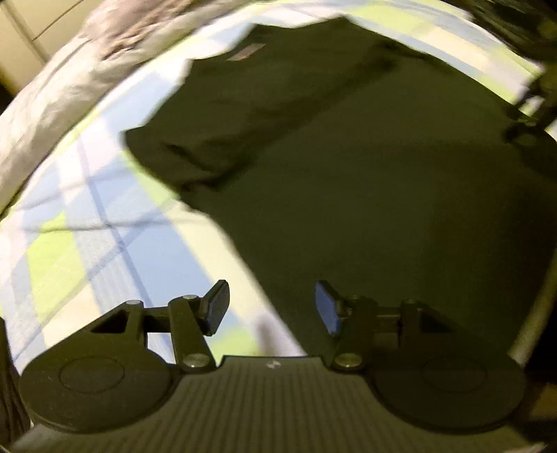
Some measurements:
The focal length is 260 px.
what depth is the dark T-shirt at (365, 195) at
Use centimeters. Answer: 26.3cm
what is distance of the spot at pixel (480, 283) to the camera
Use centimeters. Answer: 20.0cm
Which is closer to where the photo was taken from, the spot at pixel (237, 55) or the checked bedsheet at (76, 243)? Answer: the checked bedsheet at (76, 243)
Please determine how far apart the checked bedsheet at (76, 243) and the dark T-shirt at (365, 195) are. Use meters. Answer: 0.415m
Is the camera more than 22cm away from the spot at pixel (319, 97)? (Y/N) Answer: Y
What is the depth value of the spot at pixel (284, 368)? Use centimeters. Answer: 6.0cm
